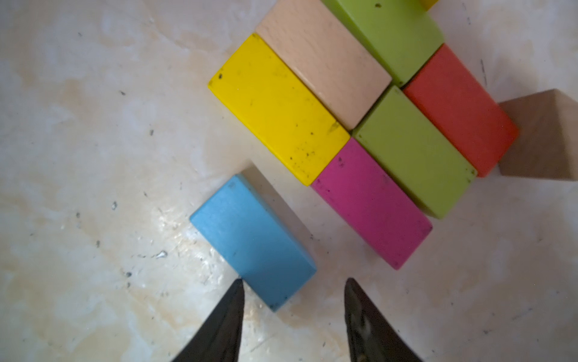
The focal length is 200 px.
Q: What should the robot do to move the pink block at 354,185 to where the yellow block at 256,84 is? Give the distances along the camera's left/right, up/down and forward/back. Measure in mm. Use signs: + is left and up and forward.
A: [+45, +40, -7]
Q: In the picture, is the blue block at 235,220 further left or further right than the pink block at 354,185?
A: left
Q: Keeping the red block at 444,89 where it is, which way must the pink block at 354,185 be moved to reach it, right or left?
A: right
